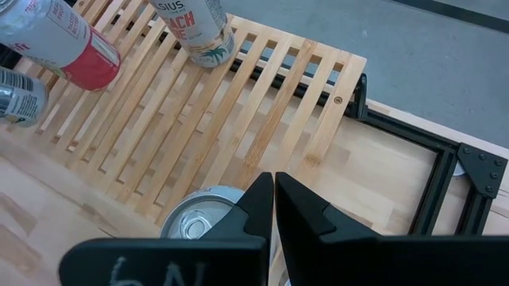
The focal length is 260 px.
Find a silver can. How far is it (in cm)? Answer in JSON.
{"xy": [24, 91], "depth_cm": 27.4}
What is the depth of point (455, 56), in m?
1.269
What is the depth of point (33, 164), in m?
0.502
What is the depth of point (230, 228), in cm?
6.1
